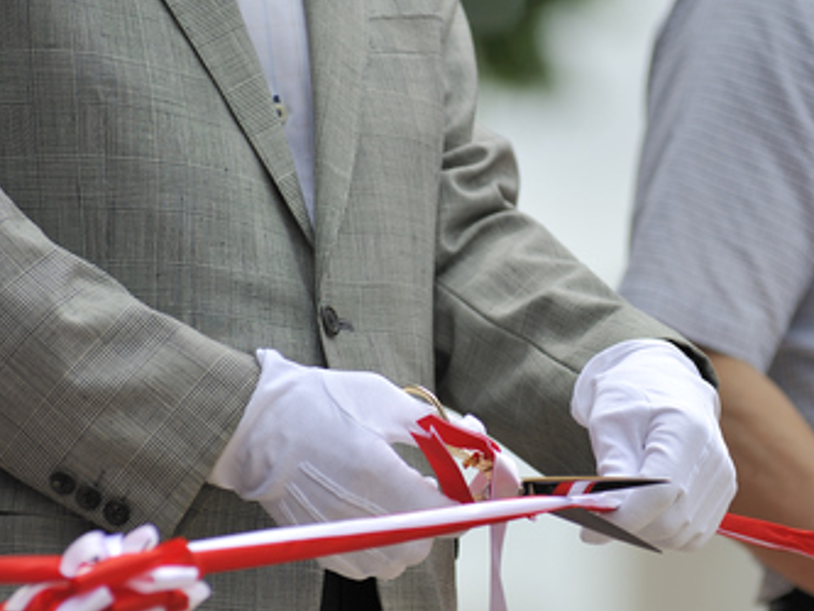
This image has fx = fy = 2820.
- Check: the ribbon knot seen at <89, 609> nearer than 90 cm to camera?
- No
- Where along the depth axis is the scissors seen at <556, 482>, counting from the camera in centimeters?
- 196 cm
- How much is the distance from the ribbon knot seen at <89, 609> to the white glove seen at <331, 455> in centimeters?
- 27 cm
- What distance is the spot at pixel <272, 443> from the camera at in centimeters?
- 193 cm
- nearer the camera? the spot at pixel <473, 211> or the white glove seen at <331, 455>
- The white glove seen at <331, 455>
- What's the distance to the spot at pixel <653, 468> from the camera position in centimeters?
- 198 cm
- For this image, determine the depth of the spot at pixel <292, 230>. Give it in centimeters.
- 209 cm
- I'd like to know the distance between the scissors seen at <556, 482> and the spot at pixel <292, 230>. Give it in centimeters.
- 30 cm
